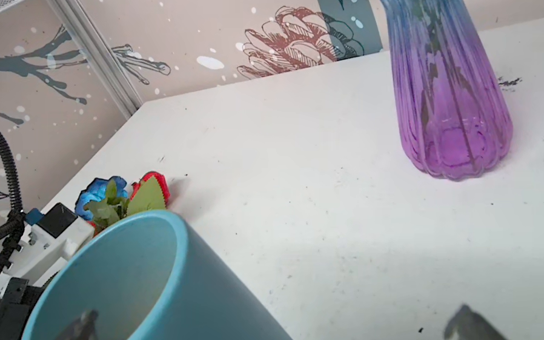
Question: Ranking the surface at column 106, row 42 and the surface at column 274, row 280 by distance from the camera, which comes out farther?
Answer: surface at column 106, row 42

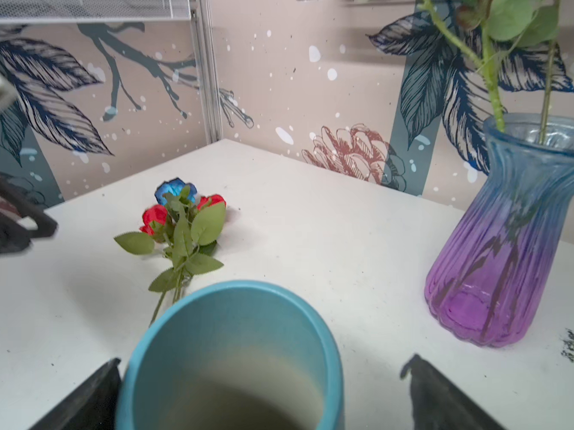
Question: Ranking the surface at column 503, row 381 and the surface at column 161, row 57 by distance from the camera, which comes out farther?
Answer: surface at column 161, row 57

